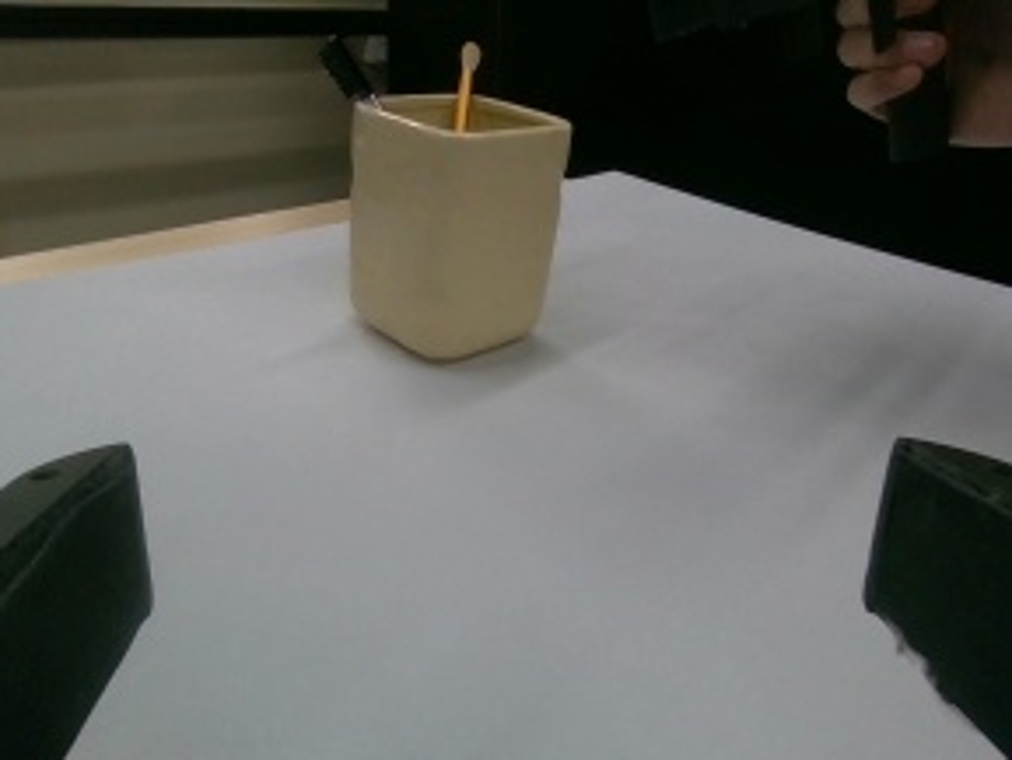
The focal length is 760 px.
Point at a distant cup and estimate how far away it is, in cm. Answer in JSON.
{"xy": [453, 225], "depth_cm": 32.8}
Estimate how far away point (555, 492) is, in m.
0.292
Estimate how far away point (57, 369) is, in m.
0.337
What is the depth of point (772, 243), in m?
0.585
